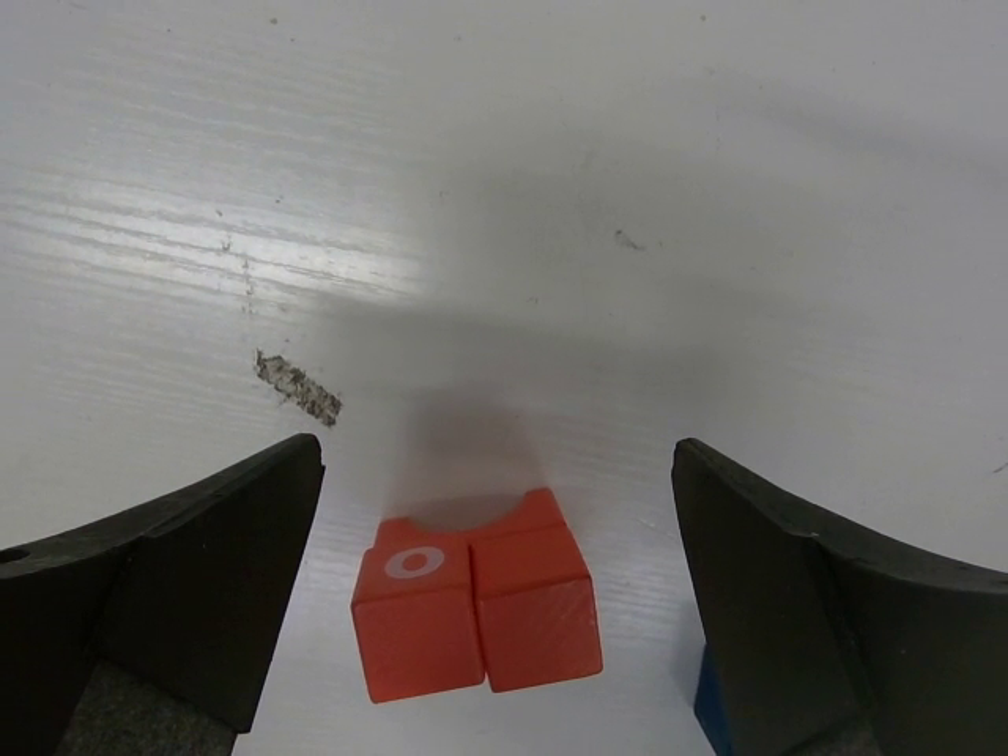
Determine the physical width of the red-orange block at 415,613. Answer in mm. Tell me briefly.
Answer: roughly 29 mm
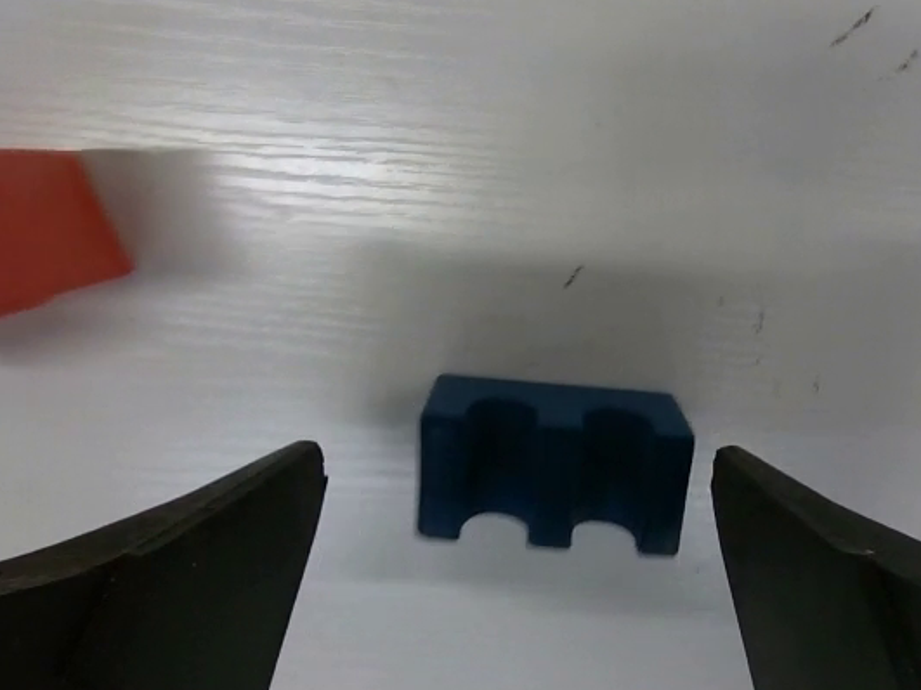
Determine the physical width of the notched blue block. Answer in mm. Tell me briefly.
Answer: roughly 37 mm
